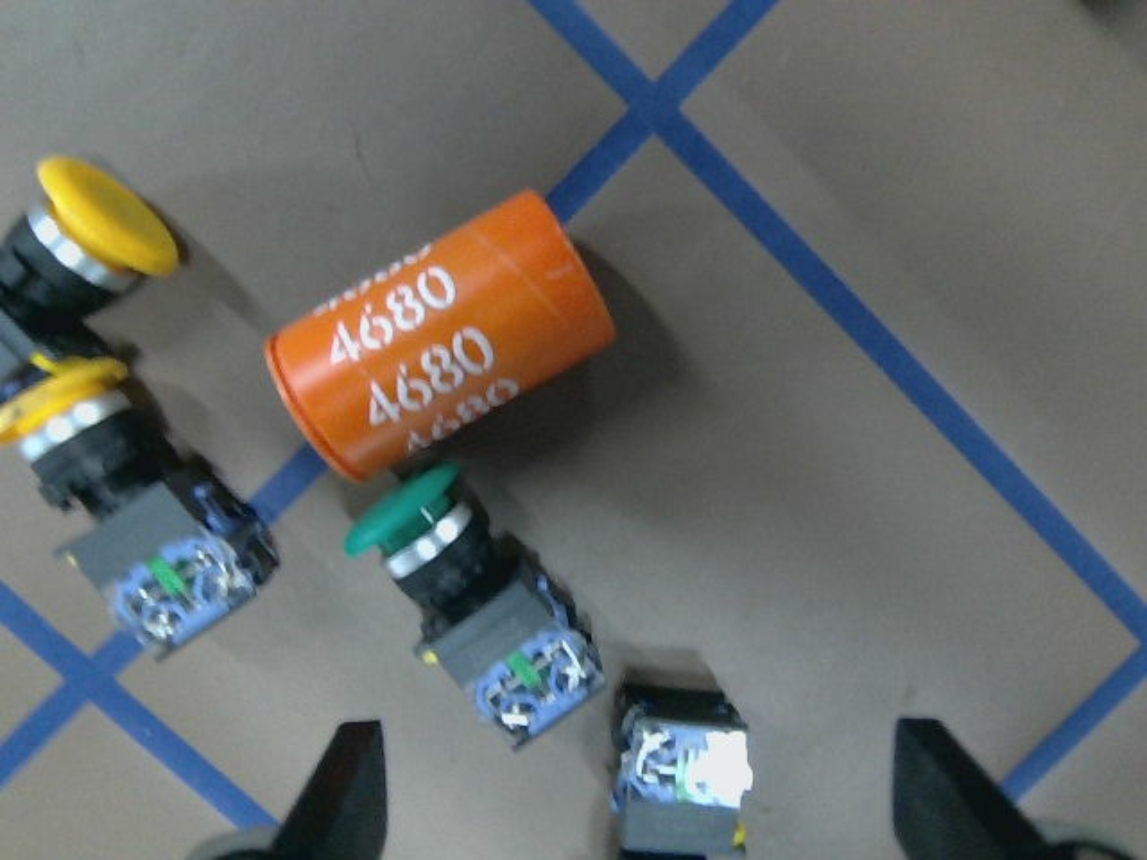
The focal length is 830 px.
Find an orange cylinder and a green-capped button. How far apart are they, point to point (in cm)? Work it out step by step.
Orange cylinder: pixel (484, 314), depth ≈ 20.1 cm
Green-capped button: pixel (420, 502), depth ≈ 21.5 cm
Difference in the image plane ≈ 5.0 cm
Depth difference = 21.5 - 20.1 = 1.4 cm
Straight-line distance = √(difference in the image plane² + depth difference²) = √(5.0² + 1.4²) = 5.2 cm
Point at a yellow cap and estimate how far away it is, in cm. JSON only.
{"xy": [97, 210], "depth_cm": 20.7}
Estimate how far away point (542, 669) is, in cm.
22.9
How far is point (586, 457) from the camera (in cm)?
25.1
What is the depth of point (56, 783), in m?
0.252
